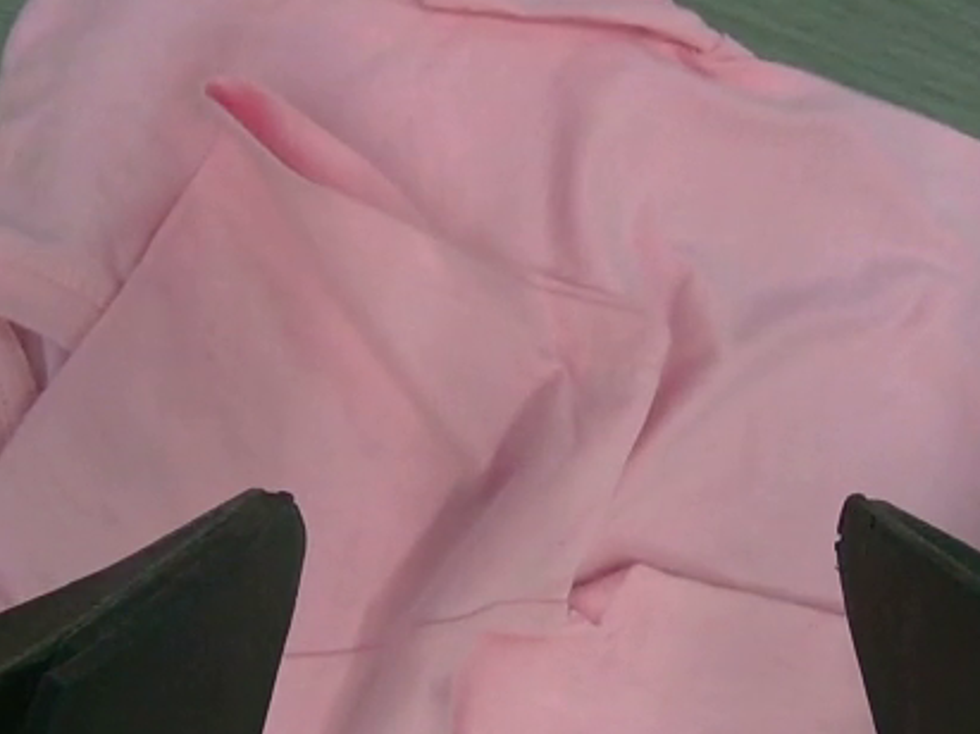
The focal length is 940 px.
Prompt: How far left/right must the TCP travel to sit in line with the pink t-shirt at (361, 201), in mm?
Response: left: 69mm

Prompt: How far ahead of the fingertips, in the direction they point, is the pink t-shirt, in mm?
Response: 163mm

